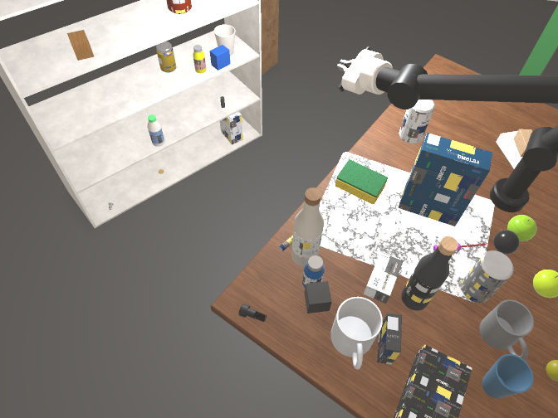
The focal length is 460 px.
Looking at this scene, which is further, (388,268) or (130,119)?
(130,119)

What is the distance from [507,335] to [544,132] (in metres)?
0.449

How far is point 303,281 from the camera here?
979 millimetres

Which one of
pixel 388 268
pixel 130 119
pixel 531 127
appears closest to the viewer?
pixel 388 268

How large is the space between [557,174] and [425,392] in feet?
2.456

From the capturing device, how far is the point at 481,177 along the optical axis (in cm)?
93.5

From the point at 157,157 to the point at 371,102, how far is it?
1.136 m

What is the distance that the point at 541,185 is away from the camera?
1.168m

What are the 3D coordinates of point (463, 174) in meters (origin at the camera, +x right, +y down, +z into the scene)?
(0.390, -0.073, 0.948)

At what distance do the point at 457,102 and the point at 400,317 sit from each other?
0.767 m

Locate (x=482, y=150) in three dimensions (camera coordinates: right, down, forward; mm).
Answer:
(428, -123, 945)

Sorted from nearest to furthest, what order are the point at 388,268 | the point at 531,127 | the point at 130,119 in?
the point at 388,268
the point at 531,127
the point at 130,119

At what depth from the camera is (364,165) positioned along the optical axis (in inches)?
46.91

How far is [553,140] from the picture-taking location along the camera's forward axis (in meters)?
0.933

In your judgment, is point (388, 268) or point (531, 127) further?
point (531, 127)

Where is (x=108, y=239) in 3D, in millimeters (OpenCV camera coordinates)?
(-691, 123, 1921)

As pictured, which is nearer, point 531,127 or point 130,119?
point 531,127

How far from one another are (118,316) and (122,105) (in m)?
0.768

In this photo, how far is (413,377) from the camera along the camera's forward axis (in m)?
0.823

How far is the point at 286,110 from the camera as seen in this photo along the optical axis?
2.378 meters

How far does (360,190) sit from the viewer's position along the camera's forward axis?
43.46 inches

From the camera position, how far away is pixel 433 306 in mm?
970

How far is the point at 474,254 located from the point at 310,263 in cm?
41.0
